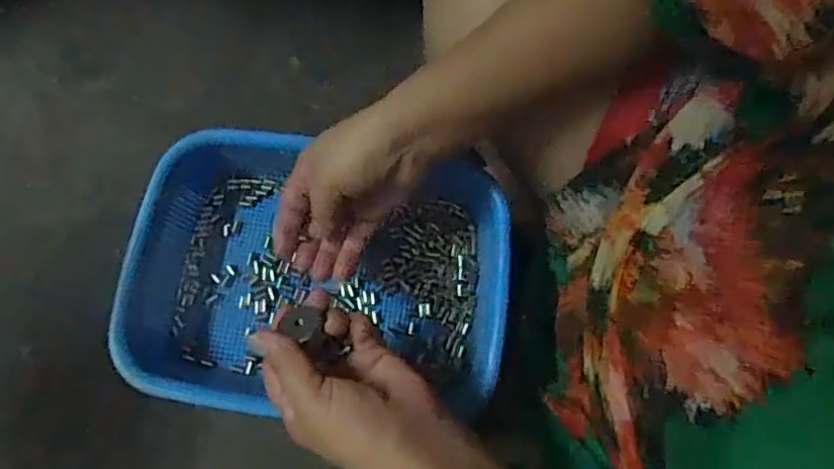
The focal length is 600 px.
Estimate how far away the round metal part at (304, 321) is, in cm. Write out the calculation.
Endpoints: (276, 323), (325, 323)
Actual size ≈ 3.1 cm
Size in pixels = 325 − 276 = 49 px
Depth = focal length × actual size / size in pixels = 600 × 3.1 / 49 = 38.0 cm
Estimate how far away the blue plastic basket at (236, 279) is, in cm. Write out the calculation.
Endpoints: (117, 279), (509, 279)
Actual size ≈ 32.4 cm
Size in pixels = 509 − 117 = 392 px
Depth = focal length × actual size / size in pixels = 600 × 32.4 / 392 = 49.6 cm
